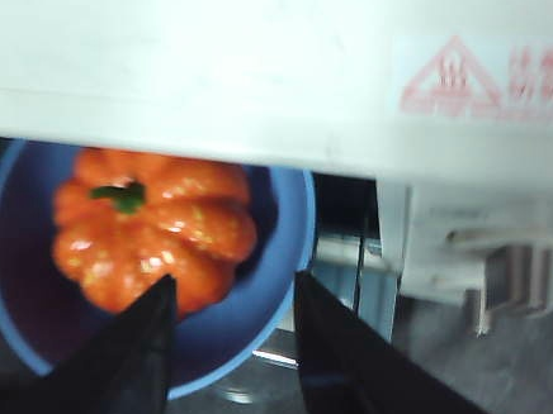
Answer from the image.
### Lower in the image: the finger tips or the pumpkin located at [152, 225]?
the finger tips

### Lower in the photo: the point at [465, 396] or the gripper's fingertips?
the point at [465, 396]

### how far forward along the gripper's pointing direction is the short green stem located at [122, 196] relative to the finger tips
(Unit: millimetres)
89mm

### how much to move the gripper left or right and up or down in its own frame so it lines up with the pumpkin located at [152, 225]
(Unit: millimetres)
left 30mm and down 29mm

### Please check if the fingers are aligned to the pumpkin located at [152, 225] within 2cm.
no

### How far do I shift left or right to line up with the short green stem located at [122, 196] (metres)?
left 0.04m

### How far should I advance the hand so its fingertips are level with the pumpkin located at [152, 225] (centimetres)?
8cm

